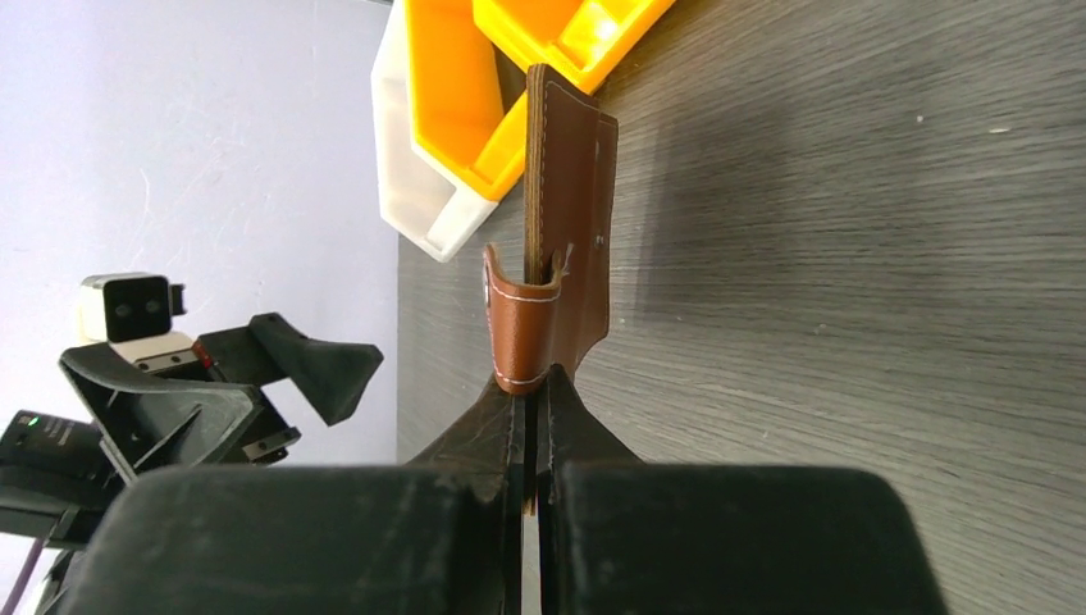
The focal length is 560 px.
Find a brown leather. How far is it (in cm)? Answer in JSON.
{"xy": [548, 313], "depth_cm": 11.1}
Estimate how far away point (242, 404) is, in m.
0.271
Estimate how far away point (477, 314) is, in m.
0.489
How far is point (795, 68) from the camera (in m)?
0.201
